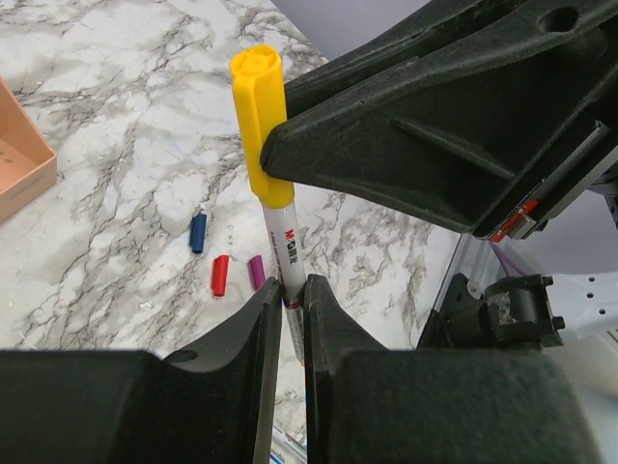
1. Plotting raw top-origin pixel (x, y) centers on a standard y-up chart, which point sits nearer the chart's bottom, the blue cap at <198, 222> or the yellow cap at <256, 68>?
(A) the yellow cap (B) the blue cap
(A) the yellow cap
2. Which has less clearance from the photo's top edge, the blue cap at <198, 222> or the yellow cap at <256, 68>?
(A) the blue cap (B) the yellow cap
(B) the yellow cap
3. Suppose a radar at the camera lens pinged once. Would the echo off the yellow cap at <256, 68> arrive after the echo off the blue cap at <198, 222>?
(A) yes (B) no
(B) no
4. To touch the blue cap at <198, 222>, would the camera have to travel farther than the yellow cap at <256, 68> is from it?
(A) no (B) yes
(B) yes
